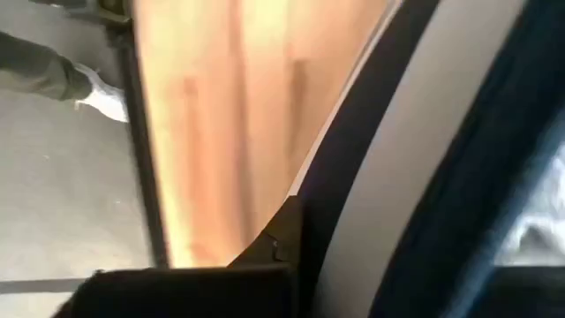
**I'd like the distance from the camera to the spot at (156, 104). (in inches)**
Its depth is about 9.7 in.

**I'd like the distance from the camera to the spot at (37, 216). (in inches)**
Its depth is about 43.2 in.

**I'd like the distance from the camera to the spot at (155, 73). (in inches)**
Its depth is about 9.4 in.

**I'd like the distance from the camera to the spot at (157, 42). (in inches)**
Its depth is about 9.1 in.

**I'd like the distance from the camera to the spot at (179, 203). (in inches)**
Its depth is about 10.9 in.

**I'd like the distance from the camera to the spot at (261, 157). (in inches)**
Its depth is about 10.5 in.

